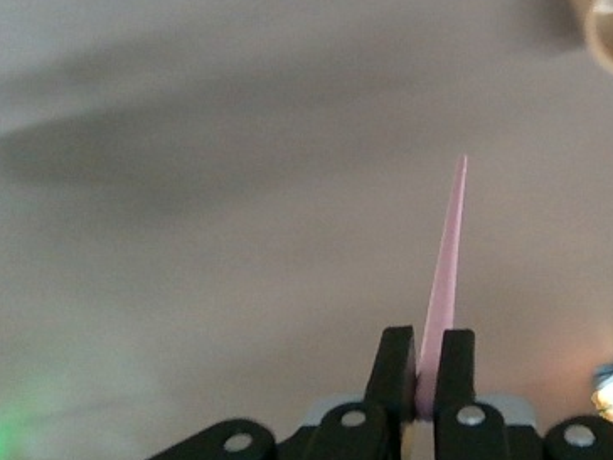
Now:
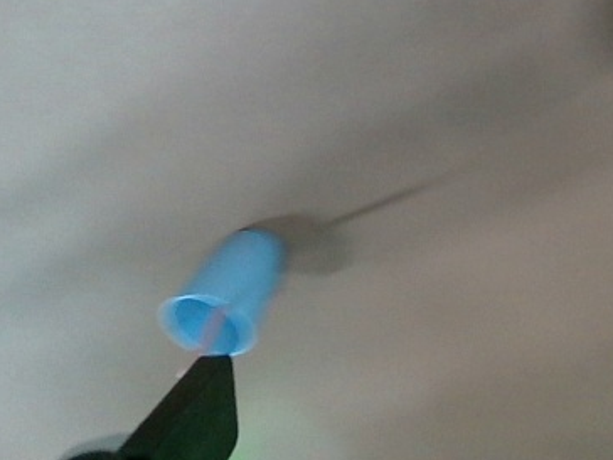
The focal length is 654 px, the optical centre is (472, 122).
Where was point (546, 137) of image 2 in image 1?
[451, 102]
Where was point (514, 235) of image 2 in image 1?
[400, 191]
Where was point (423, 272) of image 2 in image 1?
[303, 217]
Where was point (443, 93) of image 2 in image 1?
[366, 45]
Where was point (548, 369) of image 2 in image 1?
[401, 325]
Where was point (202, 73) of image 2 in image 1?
out of view
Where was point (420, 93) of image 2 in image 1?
[343, 41]
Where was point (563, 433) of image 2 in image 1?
hidden
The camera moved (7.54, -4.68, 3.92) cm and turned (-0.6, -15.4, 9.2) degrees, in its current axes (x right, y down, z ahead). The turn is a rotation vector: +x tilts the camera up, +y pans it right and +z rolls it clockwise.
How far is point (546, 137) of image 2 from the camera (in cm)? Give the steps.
Match in image 1: (451, 102)
Lens distortion: small
With the camera's turn undone = (451, 102) rotated by (0.6, 15.4, -9.2) degrees = (625, 84)
Shift in x = 625 - 546 = 79 px
Pixels from centre = 625 - 472 = 153 px
Depth = (focal length * move right - pixels from centre * move ahead) / shift = (654 * 7.54 - 153 * 3.92) / 79 = (4931.16 - 599.76) / 79 = 4331.4 / 79 = 54.8 cm
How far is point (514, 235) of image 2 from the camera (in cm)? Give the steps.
Match in image 1: (400, 191)
Lens distortion: small
With the camera's turn undone = (400, 191) rotated by (0.6, 15.4, -9.2) degrees = (588, 181)
Shift in x = 588 - 514 = 74 px
Pixels from centre = 588 - 472 = 116 px
Depth = (focal length * move right - pixels from centre * move ahead) / shift = (654 * 7.54 - 116 * 3.92) / 74 = (4931.16 - 454.72) / 74 = 4476.44 / 74 = 60.5 cm
